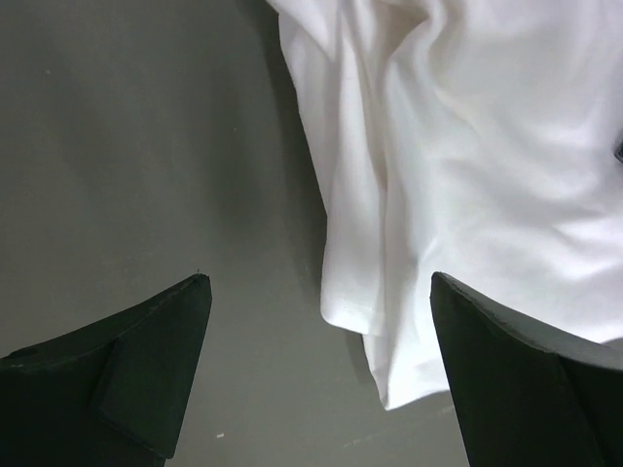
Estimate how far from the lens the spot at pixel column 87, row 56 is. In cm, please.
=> 15.0 cm
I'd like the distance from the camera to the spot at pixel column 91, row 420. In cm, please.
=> 7.4 cm
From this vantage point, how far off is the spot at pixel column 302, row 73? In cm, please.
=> 14.7 cm
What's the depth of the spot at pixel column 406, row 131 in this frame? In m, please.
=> 0.138 m
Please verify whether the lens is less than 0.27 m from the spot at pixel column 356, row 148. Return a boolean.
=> true
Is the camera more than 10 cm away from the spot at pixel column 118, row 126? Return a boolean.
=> true
